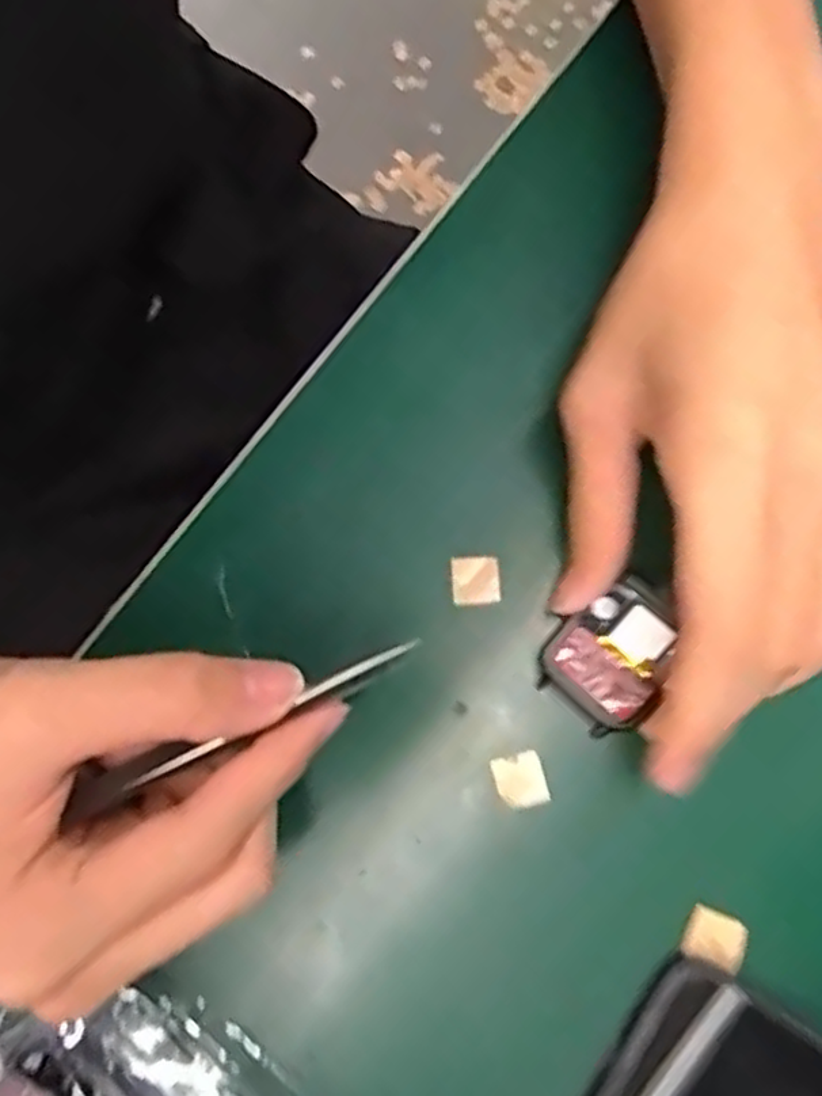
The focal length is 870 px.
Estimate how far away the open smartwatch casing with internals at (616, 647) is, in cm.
27.2
